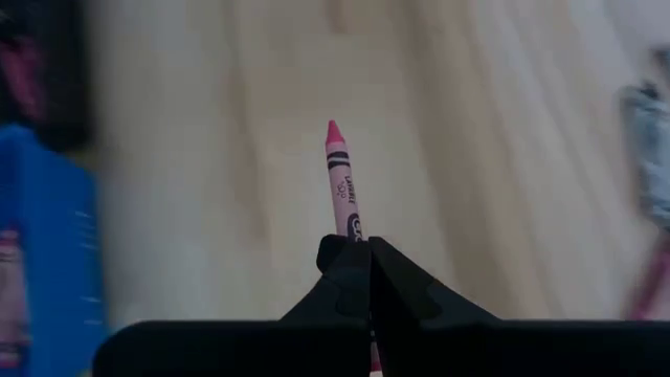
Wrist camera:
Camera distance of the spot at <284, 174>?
23.0 centimetres

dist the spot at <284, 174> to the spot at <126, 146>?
12.4 centimetres

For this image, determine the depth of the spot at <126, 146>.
25.1 centimetres

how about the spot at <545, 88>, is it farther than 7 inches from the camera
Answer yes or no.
yes

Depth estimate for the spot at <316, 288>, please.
7.0 centimetres

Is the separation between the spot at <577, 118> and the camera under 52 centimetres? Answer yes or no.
yes

